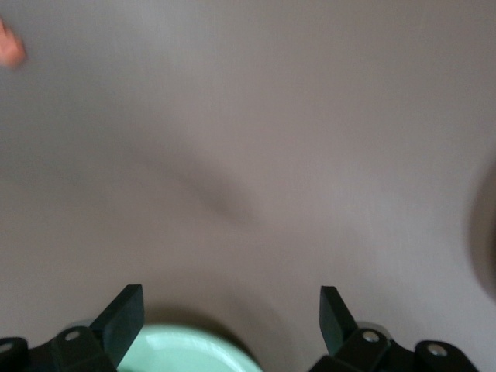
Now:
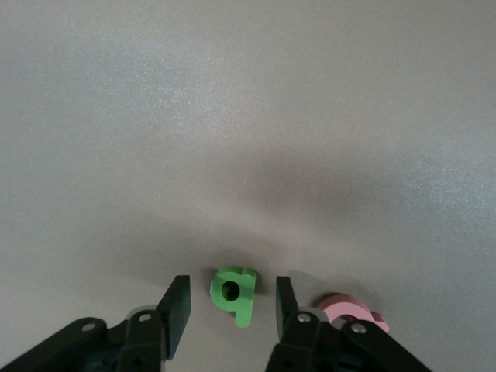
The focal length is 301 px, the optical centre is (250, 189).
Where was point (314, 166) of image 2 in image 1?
out of view
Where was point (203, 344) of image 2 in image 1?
out of view
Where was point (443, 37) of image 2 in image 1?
out of view
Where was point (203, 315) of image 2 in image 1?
out of view
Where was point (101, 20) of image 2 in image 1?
out of view
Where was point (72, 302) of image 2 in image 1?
out of view
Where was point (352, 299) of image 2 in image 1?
out of view
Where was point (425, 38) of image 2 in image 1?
out of view
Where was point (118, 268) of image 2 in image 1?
out of view
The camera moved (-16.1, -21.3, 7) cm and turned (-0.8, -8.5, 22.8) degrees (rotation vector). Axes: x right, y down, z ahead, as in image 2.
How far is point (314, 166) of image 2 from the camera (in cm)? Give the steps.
In image 1: out of view, so can't triangulate
Depth by eye ≈ 15.7 cm
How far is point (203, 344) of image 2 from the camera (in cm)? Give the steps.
In image 1: out of view, so can't triangulate
Depth by eye ≈ 18.0 cm
